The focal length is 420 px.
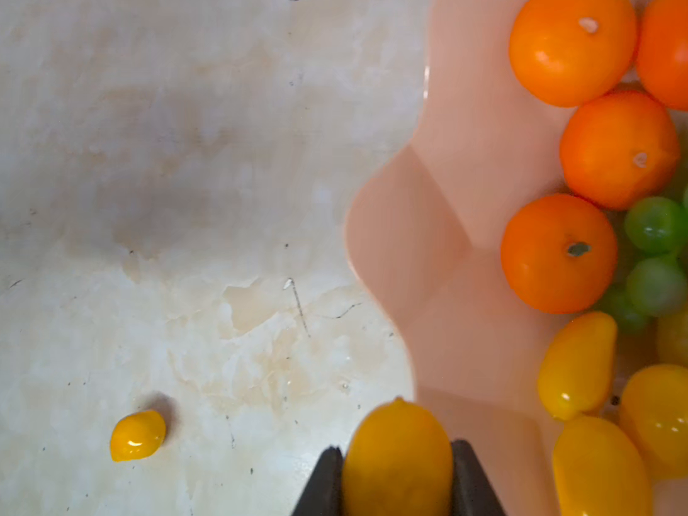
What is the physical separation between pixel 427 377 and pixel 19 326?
0.38 meters

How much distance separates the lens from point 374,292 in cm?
16.3

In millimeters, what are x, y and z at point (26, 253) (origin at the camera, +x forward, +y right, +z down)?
(411, -273, -5)

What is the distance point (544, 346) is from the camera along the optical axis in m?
0.17

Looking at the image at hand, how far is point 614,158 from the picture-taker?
0.14 metres

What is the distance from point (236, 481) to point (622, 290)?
8.96 inches

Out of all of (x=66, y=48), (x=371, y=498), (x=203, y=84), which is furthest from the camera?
(x=66, y=48)

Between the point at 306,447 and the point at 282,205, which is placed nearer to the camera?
the point at 306,447

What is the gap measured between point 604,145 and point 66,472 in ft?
1.30

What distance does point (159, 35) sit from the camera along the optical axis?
1.185 feet

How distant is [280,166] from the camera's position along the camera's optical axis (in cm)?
27.7

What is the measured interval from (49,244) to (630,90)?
436mm

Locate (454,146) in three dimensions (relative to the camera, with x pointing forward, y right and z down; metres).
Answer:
(0.174, 0.048, -0.045)

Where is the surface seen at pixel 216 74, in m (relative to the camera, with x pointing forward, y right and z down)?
(0.319, -0.091, -0.127)

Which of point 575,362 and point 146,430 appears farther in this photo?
point 146,430

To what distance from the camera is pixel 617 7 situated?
130 millimetres

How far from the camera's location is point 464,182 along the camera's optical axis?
17.7cm

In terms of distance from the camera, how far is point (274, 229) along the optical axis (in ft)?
0.90

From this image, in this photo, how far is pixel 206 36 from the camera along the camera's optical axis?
331 millimetres

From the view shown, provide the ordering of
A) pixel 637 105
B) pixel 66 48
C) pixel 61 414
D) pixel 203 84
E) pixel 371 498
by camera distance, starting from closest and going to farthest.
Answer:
pixel 371 498 < pixel 637 105 < pixel 203 84 < pixel 61 414 < pixel 66 48

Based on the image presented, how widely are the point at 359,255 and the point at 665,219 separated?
0.11 m

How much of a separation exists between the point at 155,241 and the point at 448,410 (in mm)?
251

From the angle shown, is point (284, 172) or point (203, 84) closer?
point (284, 172)
